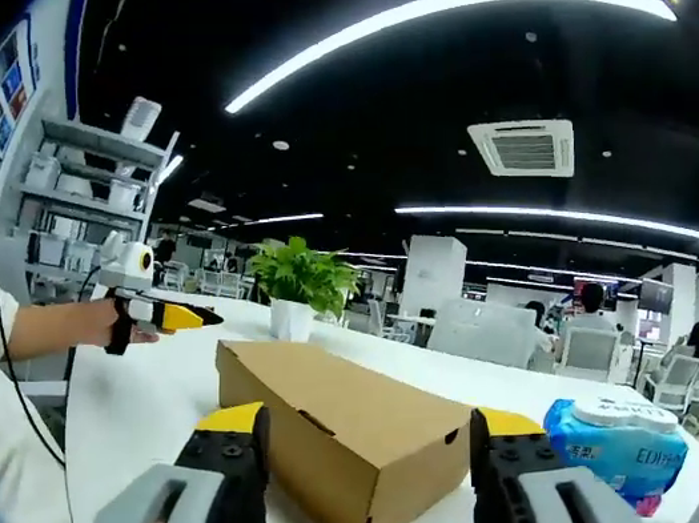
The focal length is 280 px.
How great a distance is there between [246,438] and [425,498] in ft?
0.597

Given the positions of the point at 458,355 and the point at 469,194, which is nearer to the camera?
the point at 458,355

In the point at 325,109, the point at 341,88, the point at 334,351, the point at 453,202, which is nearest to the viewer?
the point at 334,351

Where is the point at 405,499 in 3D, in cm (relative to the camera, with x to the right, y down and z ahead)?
(3.7, 16.3, 13.8)

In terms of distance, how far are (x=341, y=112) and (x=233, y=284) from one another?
3.512 m

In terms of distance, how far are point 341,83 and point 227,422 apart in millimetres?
2765

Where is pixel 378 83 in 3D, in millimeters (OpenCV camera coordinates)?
(245, -1626, 2162)

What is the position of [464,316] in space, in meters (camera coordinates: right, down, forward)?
(0.507, 0.236, 1.153)

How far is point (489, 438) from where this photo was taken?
0.231 feet

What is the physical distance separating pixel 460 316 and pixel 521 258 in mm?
5030

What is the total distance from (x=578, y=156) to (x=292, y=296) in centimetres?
318.1

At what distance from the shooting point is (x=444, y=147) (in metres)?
2.869

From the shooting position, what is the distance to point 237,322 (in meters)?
0.956

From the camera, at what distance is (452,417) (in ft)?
0.653

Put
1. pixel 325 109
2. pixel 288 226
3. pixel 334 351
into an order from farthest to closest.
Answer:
1. pixel 288 226
2. pixel 325 109
3. pixel 334 351

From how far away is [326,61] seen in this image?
1.989 m

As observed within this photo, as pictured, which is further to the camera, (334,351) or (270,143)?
(270,143)

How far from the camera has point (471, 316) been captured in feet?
3.721

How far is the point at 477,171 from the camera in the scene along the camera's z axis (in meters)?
3.109

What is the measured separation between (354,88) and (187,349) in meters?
2.563

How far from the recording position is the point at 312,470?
0.160 meters

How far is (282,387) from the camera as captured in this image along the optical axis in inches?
8.69
